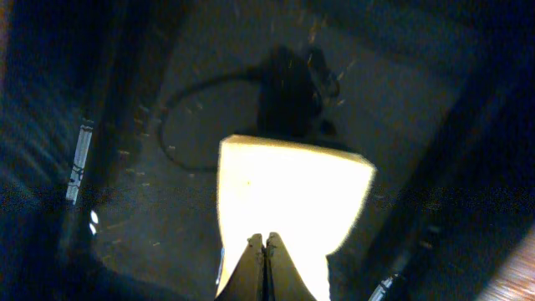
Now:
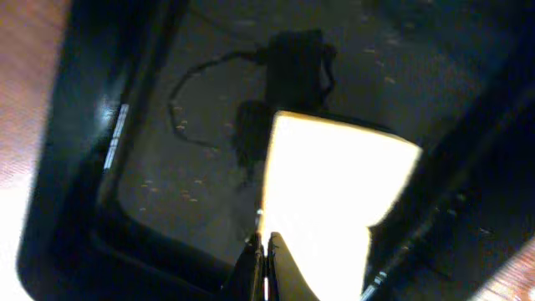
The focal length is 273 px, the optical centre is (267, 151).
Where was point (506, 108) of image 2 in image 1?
[470, 132]
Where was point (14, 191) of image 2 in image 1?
out of view
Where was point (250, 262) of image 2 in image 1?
on the gripper
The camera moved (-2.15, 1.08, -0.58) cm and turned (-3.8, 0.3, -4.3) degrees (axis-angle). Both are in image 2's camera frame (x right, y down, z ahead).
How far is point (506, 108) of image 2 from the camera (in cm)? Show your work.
In image 1: (470, 132)
Lens distortion: small
With the camera's turn undone = (470, 132) rotated by (3.8, -0.3, 4.3) degrees = (470, 129)
Shift in x = 470 - 506 = -36 px
Pixels from centre = 470 - 267 = 203 px
Depth = (focal length * move right - pixels from centre * move ahead) / shift = (273 * (-2.15) - 203 * (-0.58)) / (-36) = (-586.95 - (-117.74)) / (-36) = -469.21 / (-36) = 13.0 cm
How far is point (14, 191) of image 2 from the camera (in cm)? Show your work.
In image 1: out of view, so can't triangulate
Depth ≈ 16.6 cm
